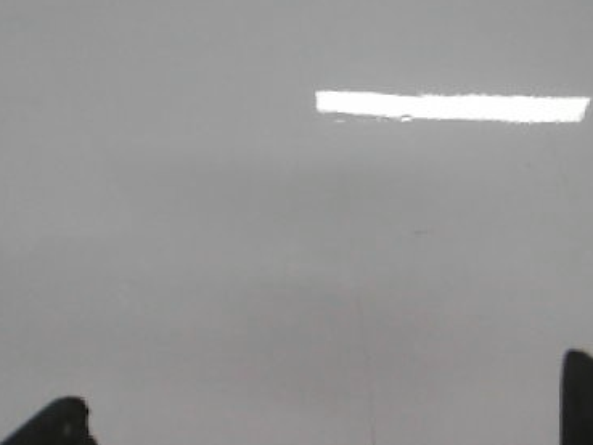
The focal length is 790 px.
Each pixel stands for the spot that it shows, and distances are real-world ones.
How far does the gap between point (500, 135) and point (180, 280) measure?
156mm

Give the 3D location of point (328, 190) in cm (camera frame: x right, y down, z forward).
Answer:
(1.4, -1.4, 35.0)

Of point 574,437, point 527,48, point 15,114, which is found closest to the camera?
point 574,437

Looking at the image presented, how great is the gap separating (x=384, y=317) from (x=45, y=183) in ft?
0.543

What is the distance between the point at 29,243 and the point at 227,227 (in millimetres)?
93

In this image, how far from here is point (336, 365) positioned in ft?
1.162

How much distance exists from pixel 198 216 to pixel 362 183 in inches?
2.96

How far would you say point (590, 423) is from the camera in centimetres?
10.4

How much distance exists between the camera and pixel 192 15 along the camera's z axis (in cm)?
35.3

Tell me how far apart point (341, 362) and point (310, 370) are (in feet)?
0.047

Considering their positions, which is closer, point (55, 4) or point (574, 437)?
point (574, 437)

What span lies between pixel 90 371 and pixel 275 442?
0.092 m

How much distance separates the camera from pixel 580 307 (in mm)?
338

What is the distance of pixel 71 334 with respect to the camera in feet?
1.216

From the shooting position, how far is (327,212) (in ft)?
1.151

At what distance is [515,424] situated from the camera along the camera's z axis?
0.342m

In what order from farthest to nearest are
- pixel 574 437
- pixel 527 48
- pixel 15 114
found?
pixel 15 114, pixel 527 48, pixel 574 437

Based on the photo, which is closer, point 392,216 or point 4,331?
point 392,216

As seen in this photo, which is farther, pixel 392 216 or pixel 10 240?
pixel 10 240

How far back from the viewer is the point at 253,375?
36.0 cm

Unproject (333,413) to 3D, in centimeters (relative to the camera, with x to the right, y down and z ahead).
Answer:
(1.7, 8.6, 35.6)

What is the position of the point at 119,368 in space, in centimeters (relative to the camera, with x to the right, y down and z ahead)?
(-8.2, 6.8, 36.8)

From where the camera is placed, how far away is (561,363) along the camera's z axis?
0.339 meters
